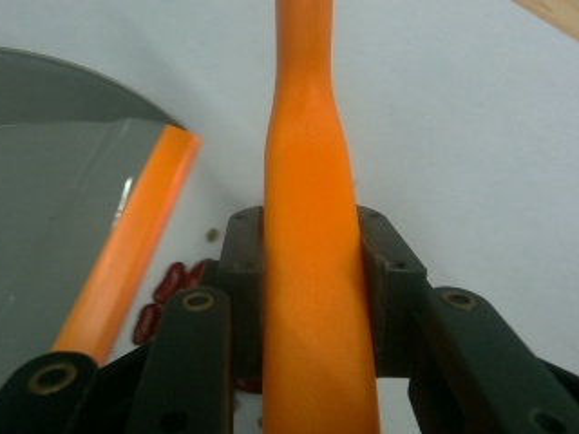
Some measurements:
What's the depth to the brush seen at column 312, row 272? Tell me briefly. Close to 3.3 in.
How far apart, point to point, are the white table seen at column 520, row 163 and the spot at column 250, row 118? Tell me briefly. 5.2 in or so.
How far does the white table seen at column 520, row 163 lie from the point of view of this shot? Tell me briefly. Depth: 7.6 in.
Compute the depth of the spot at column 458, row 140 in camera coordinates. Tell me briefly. Its depth is about 7.7 in.
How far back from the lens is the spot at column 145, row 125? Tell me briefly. About 7.2 in.
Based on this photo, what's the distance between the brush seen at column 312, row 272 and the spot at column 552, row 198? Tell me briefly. ~6.1 in
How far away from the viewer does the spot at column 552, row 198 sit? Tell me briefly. That's 7.3 in.
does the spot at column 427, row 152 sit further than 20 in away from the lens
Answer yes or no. No
